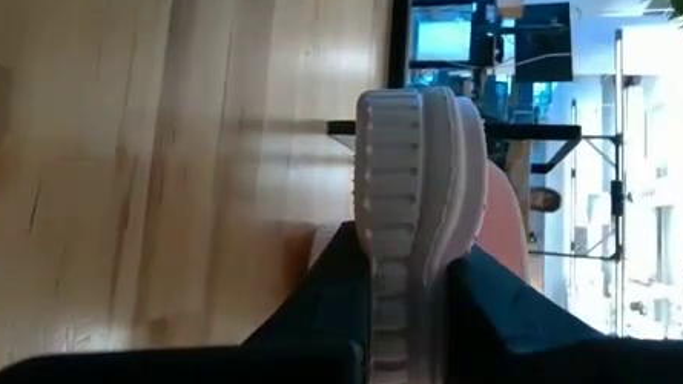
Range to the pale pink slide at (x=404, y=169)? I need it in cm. 9.0 cm.
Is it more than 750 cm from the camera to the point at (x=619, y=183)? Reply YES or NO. NO.
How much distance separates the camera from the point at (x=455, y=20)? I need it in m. I'd say 3.332 m.
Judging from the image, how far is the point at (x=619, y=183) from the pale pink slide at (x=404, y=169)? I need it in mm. Around 4066 mm.
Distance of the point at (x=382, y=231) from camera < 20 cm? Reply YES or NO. YES.
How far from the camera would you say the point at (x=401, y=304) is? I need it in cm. It's 8.7 cm away.
